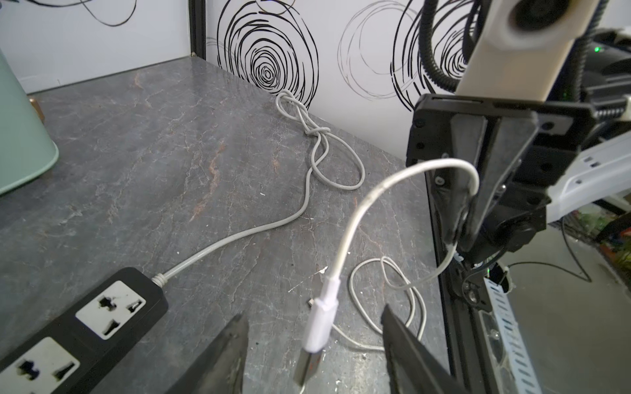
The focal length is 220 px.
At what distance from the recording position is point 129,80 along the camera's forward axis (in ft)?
1.458

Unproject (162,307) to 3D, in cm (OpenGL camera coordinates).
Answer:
(-14.4, -9.7, -21.0)

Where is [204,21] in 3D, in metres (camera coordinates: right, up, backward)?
(-0.302, 0.459, -0.608)

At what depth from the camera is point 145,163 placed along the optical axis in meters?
0.328

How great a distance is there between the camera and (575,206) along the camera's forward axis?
29.6 cm

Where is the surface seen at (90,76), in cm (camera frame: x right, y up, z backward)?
(-43.5, 22.3, -42.9)

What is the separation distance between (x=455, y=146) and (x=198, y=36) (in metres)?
0.743

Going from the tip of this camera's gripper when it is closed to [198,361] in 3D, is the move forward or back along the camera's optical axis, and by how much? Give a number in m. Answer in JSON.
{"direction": "back", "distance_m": 0.029}

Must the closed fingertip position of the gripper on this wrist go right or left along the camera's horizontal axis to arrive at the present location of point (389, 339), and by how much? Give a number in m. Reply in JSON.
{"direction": "right", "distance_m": 0.028}

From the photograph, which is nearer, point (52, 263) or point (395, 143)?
point (52, 263)

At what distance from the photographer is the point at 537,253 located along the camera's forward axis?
508 mm

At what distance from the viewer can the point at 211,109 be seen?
0.471 metres

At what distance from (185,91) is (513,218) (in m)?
0.643

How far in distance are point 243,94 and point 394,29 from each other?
38.5cm

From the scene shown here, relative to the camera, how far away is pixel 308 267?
303mm

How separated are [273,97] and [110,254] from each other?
19.29 inches

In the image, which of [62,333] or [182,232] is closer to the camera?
[62,333]

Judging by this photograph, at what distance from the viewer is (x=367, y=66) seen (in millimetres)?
561

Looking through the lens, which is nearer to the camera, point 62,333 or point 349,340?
point 62,333

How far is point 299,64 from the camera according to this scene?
606 millimetres

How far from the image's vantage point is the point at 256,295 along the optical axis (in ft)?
0.845

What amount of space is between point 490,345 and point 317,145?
421 mm

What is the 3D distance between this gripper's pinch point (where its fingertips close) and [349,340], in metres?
0.192

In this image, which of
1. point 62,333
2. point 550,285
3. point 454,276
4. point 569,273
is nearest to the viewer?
point 62,333

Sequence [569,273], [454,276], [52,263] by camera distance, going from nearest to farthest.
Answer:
1. [52,263]
2. [454,276]
3. [569,273]

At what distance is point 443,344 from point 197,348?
30.0cm

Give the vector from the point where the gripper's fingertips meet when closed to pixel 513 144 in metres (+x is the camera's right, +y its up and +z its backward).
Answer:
(0.117, 0.080, -0.034)
